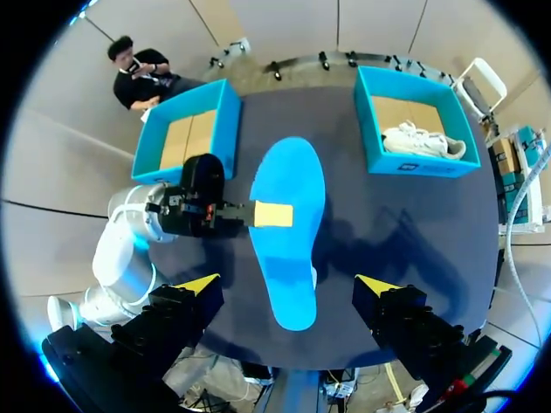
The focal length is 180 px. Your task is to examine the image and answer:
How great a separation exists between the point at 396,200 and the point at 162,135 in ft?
2.97

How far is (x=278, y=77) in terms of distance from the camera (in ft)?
4.71

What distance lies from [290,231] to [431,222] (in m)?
0.51

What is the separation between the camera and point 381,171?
450 mm

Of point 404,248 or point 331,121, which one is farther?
point 331,121

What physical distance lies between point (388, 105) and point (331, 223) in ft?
1.53

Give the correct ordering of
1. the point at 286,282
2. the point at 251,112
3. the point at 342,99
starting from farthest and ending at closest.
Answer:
the point at 251,112, the point at 342,99, the point at 286,282

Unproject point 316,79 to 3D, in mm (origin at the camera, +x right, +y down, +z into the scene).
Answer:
(361, -1205, 1398)

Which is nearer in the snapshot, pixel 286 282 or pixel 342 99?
pixel 286 282

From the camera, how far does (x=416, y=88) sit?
1.256ft

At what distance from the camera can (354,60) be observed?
1298 millimetres

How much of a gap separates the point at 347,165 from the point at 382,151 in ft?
0.50

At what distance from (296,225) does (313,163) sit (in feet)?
0.25

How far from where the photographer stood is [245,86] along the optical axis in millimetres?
1545

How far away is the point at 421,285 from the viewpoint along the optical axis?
1.290 feet

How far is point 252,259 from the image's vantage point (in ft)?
1.70

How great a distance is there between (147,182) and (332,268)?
0.69m

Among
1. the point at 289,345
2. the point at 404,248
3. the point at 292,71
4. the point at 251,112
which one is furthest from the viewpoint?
the point at 292,71

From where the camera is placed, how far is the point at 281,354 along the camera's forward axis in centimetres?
45.7

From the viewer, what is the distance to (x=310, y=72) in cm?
142.3

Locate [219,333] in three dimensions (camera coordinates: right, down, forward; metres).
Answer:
(-0.205, 0.443, 0.512)

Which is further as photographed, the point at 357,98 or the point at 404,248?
the point at 357,98

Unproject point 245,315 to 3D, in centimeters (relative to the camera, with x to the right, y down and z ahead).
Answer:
(-9.9, 34.1, 50.1)
